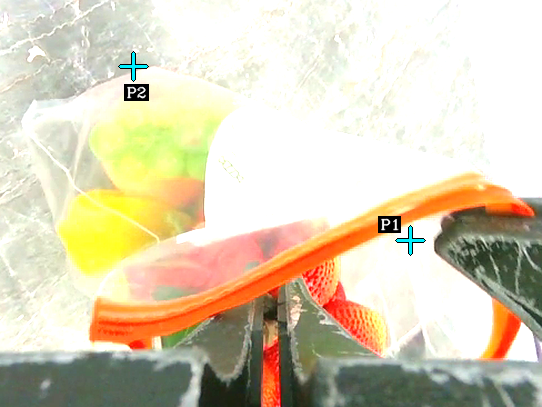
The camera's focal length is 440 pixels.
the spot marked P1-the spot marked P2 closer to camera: spot marked P2
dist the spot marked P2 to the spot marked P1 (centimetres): 34
